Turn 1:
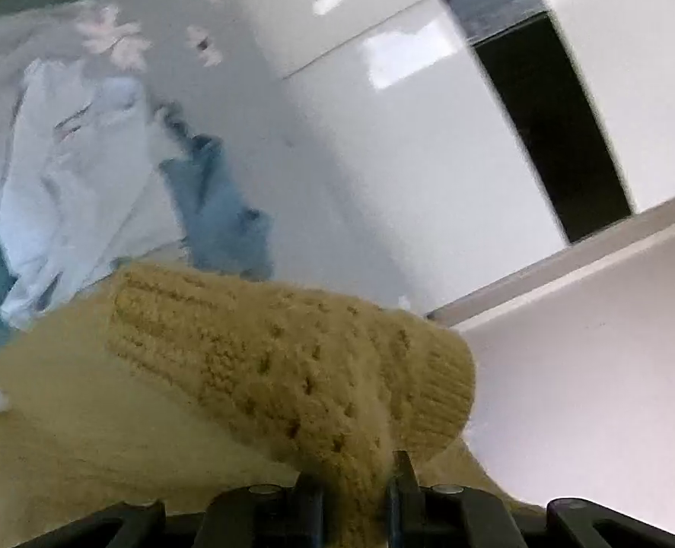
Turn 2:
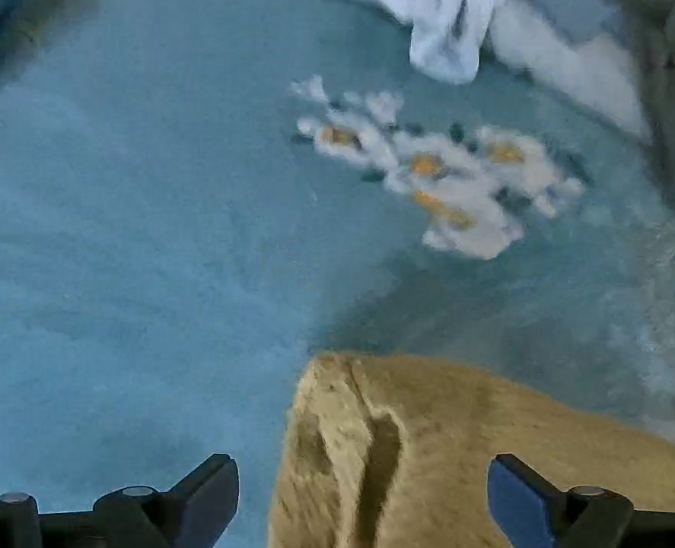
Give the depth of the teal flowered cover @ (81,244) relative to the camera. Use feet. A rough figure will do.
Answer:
1 ft
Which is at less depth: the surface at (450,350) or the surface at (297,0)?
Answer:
the surface at (450,350)
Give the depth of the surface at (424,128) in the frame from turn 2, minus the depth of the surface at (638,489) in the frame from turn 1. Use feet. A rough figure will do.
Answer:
-6 ft
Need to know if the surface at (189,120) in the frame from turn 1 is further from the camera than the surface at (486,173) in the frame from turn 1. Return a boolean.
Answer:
false
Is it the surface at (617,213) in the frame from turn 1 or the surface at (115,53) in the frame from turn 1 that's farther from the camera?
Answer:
the surface at (617,213) in the frame from turn 1
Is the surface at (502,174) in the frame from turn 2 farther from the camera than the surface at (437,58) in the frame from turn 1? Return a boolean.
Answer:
false
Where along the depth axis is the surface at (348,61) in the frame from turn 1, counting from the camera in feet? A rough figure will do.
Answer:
6 ft
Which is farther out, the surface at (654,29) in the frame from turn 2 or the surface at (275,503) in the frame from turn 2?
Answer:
the surface at (654,29) in the frame from turn 2
